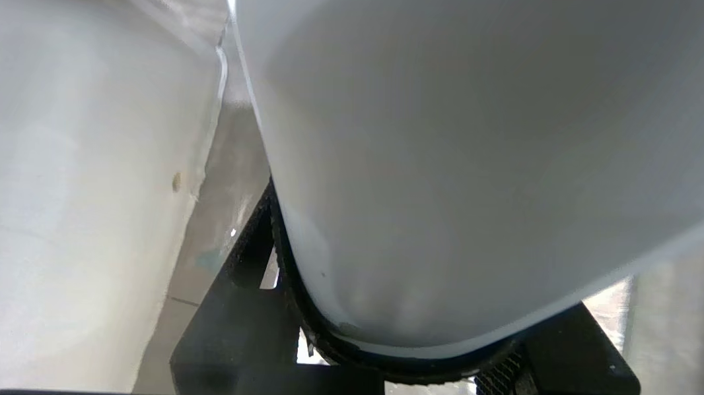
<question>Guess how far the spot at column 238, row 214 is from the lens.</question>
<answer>39.1 centimetres</answer>
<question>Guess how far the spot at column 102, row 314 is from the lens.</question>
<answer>31.4 centimetres</answer>
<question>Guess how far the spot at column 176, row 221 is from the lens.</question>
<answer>36.9 centimetres</answer>
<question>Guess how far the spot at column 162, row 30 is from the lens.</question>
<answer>32.3 centimetres</answer>
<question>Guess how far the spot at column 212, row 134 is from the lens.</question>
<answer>40.1 centimetres</answer>
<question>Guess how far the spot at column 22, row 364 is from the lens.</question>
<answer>26.4 centimetres</answer>
